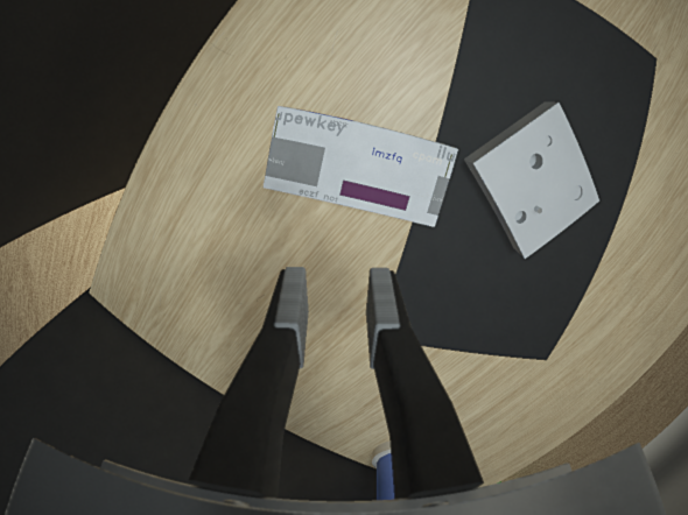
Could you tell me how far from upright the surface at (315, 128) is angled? 90 deg
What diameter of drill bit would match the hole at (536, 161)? 1.6 cm
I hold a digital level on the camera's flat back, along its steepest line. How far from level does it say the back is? 25 deg
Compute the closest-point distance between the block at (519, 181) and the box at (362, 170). 2.0 cm
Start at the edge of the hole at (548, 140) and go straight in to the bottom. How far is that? 0.4 cm
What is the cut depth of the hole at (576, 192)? 0.3 cm
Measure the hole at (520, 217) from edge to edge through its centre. 1.4 cm
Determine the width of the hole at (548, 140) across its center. 1.0 cm
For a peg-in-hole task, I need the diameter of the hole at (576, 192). 1.7 cm
